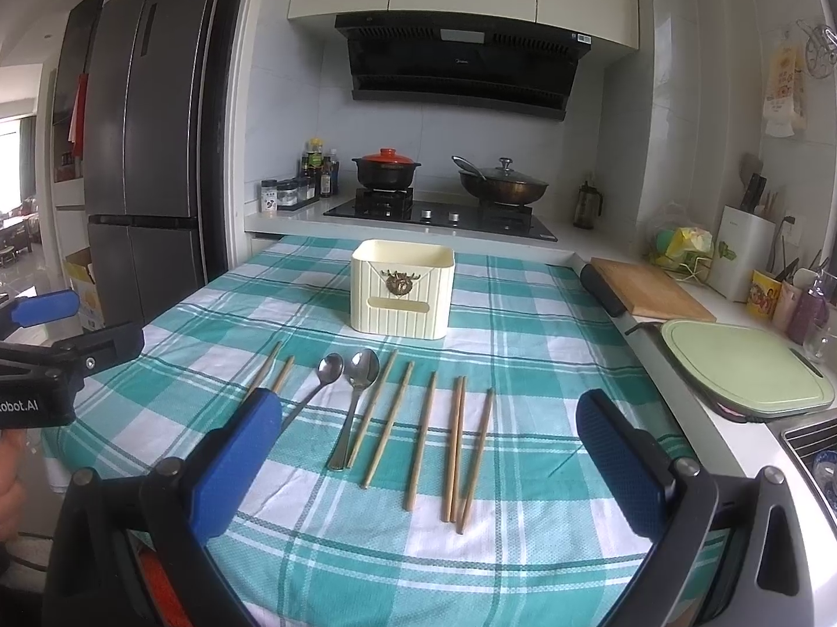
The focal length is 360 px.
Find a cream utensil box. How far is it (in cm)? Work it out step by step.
Position in the image: (399, 282)
Edges: (351, 284), (451, 293)
Apparent size = √((451 − 351)² + (293 − 284)²) = 100 px
Real size ≈ 15.6 cm
Distance = focal length × real size / apparent size = 360 × 15.6 / 100 = 56.2 cm
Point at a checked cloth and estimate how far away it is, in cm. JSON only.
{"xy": [318, 554], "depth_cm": 22.0}
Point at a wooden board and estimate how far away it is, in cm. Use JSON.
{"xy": [648, 292], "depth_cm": 64.6}
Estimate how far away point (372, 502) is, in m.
0.283
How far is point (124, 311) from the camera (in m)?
1.207
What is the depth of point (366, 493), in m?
0.293
